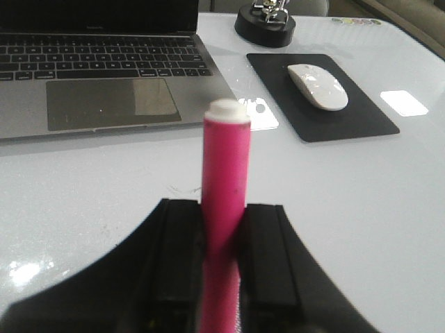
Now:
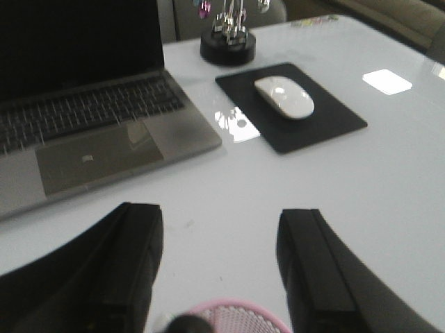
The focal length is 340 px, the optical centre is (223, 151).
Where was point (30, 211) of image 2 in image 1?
[29, 144]
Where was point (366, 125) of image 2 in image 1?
[398, 132]
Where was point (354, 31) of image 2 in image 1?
[397, 39]
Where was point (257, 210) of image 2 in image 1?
[272, 192]
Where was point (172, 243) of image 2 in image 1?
hidden
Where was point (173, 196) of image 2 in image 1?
[184, 160]
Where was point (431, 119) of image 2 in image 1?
out of view
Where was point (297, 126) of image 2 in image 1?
[325, 117]
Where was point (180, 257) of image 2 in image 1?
hidden
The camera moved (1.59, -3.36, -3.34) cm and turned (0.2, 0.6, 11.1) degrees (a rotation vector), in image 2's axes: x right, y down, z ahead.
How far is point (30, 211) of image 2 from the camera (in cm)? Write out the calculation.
In image 1: (29, 144)
Lens distortion: small
Corrected for the turn = (29, 144) rotated by (-0.2, -0.6, -11.1) degrees = (27, 183)
Disparity in y = 183 - 211 = -28 px
Pixels from centre = 183 - 151 = 32 px
Depth = (focal length × move down - pixels from centre × move ahead) / disparity = (340 × (-3.36) - 32 × (-3.34)) / (-28) = (-1142.4 - (-106.88)) / (-28) = -1035.52 / (-28) = 37.0 cm
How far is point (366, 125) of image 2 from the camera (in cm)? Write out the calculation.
In image 1: (398, 132)
Lens distortion: small
Corrected for the turn = (398, 132) rotated by (-0.2, -0.6, -11.1) degrees = (387, 100)
Disparity in y = 100 - 125 = -25 px
Pixels from centre = 100 - 151 = -51 px
Depth = (focal length × move down - pixels from centre × move ahead) / disparity = (340 × (-3.36) - (-51) × (-3.34)) / (-25) = (-1142.4 - 170.34) / (-25) = -1312.74 / (-25) = 52.5 cm
